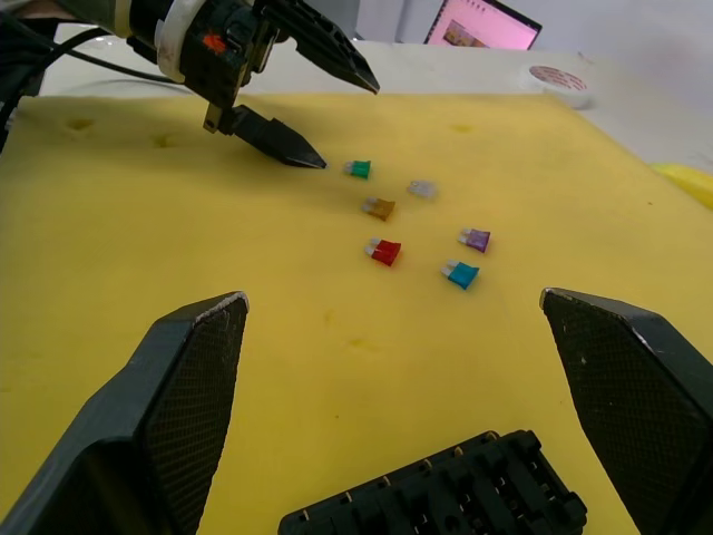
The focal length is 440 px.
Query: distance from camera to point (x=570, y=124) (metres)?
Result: 0.470 metres from the camera.
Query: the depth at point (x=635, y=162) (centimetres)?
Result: Estimated at 42.5 centimetres.
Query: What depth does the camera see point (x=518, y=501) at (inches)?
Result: Its depth is about 5.8 inches.
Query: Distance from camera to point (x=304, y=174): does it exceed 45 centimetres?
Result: no
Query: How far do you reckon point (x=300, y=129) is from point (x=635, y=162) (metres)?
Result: Approximately 0.323 metres.
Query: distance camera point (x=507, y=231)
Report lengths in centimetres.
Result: I'd say 30.0 centimetres.
